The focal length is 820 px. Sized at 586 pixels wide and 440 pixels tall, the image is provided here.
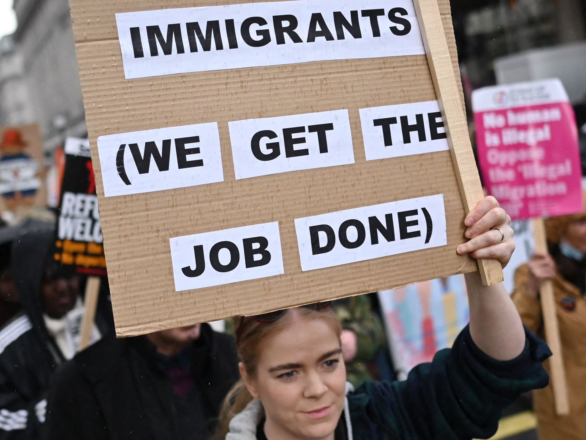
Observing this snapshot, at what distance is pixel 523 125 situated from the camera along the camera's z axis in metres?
3.66

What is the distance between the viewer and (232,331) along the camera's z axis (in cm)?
316

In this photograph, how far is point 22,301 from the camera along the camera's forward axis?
10.9 feet

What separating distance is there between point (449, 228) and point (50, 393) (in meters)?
1.42

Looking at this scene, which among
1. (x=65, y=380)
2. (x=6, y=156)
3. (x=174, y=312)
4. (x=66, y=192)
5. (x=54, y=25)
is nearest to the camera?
(x=174, y=312)

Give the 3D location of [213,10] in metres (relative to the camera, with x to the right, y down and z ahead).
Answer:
(-0.16, -0.41, 1.61)

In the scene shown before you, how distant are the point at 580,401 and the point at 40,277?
2.27m

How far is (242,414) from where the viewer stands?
197cm

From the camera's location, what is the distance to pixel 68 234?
3115mm

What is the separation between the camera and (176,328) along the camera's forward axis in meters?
2.27

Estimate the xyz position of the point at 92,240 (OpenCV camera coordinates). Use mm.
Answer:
(-763, 78, 3104)

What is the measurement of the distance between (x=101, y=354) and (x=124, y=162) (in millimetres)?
1103

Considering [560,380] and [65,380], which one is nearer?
[65,380]

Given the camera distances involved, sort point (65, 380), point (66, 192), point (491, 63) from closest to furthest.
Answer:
point (65, 380) < point (66, 192) < point (491, 63)

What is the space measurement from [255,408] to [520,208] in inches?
78.2

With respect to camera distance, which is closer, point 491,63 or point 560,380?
point 560,380

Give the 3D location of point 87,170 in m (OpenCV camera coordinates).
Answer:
(-0.80, -0.19, 3.18)

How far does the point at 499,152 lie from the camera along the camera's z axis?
3.66m

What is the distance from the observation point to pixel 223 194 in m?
1.58

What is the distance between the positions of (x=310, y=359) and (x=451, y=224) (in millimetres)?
451

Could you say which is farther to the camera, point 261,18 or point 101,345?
point 101,345

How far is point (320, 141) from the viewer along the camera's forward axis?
64.8 inches

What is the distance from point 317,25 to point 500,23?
38.7ft
